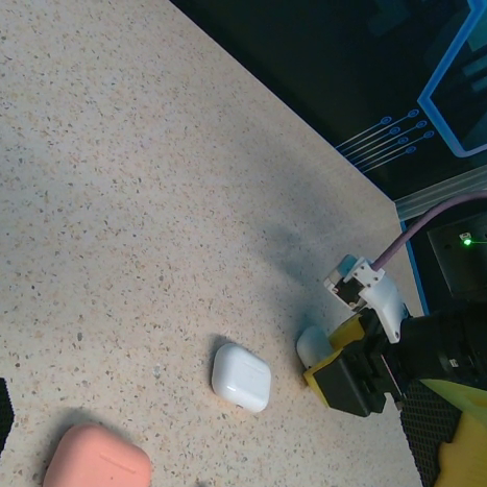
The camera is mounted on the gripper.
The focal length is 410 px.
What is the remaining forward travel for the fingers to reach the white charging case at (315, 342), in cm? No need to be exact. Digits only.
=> 26
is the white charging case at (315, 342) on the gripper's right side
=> yes
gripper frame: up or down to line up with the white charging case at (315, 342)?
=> down
